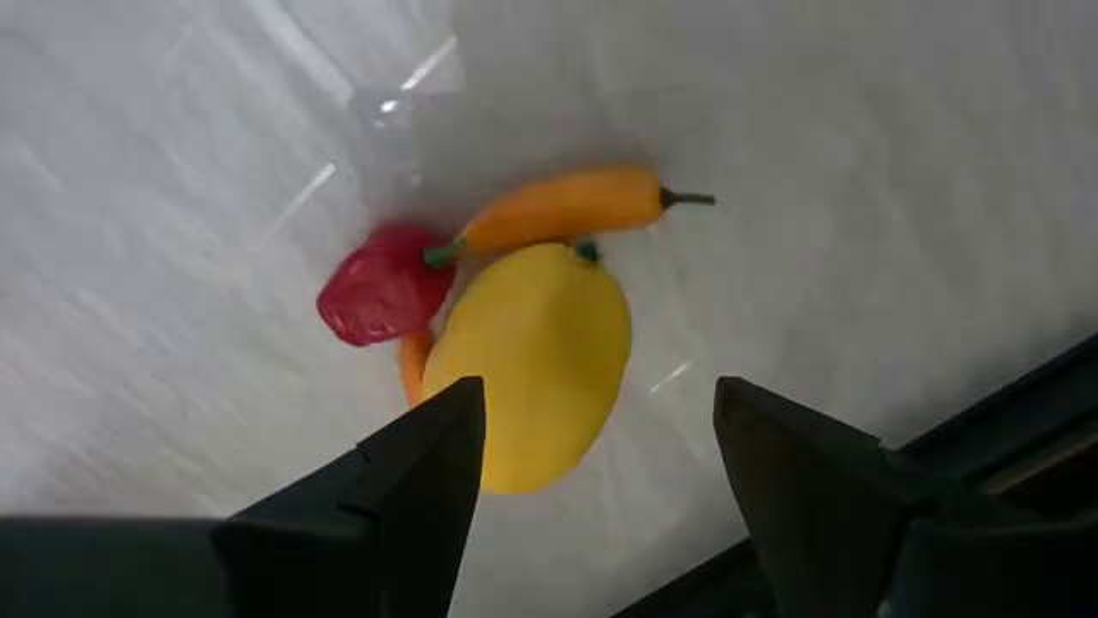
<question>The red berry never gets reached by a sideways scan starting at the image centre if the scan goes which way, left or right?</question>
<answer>right</answer>
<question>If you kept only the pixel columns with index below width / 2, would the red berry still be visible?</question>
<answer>yes</answer>
